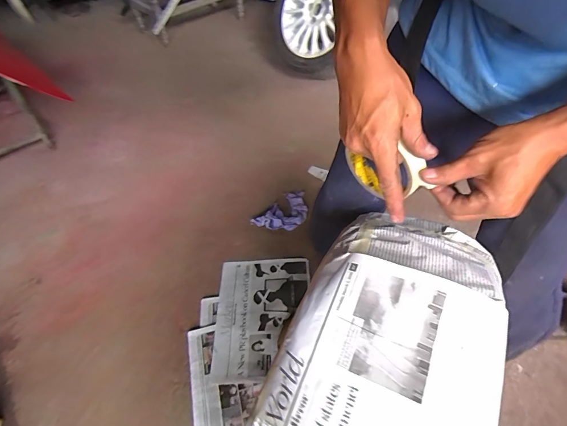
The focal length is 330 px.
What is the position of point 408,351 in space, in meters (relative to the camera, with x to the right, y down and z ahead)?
(0.112, 0.124, 0.300)

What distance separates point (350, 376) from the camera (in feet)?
0.977

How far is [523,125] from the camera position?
0.908ft

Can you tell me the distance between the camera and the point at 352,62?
11.10 inches

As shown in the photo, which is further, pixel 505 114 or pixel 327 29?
pixel 327 29

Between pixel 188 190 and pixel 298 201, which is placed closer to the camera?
pixel 298 201

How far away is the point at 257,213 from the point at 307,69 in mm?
975

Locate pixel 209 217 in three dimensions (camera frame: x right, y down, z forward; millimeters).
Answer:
(-288, 17, 1307)

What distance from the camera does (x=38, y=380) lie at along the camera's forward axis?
0.919 m

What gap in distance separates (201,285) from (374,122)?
926 millimetres

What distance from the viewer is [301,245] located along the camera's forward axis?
1.139m

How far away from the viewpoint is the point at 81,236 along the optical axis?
126.2 centimetres

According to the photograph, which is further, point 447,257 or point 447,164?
point 447,257

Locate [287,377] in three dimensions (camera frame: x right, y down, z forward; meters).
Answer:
(0.004, 0.153, 0.312)

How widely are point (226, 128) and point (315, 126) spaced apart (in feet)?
1.966

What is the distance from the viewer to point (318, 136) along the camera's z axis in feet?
7.054

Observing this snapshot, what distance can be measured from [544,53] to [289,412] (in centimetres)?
40.4

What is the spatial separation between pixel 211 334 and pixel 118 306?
12.91 inches

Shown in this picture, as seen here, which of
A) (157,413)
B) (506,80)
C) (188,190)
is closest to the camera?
(506,80)

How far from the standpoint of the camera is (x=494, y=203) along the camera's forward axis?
0.283m

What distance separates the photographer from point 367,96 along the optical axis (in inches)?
10.95

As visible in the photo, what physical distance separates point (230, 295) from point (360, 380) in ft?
2.578

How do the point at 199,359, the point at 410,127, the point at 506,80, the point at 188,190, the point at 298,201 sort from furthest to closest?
the point at 188,190 → the point at 298,201 → the point at 199,359 → the point at 506,80 → the point at 410,127
